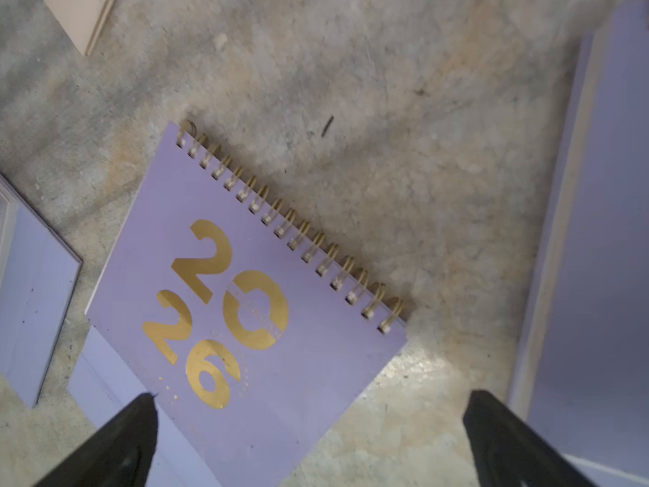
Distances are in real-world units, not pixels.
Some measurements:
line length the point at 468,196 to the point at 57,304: 283 millimeters.
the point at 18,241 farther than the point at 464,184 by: 102 millimeters.
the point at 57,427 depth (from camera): 251 millimeters.
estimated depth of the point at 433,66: 126 millimeters.
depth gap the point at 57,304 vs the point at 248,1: 75 millimeters.
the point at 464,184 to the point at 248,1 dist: 130 millimeters.
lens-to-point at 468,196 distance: 127 millimeters.
